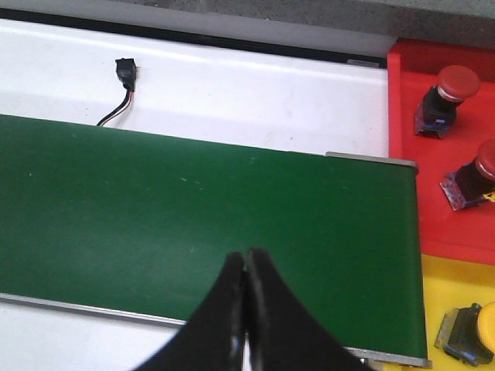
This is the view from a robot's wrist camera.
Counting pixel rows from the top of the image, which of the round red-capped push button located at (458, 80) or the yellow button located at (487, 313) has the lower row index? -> The round red-capped push button
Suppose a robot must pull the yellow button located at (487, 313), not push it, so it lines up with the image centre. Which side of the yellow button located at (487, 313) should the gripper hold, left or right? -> Left
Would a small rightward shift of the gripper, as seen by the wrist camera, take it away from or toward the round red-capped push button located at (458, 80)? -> Toward
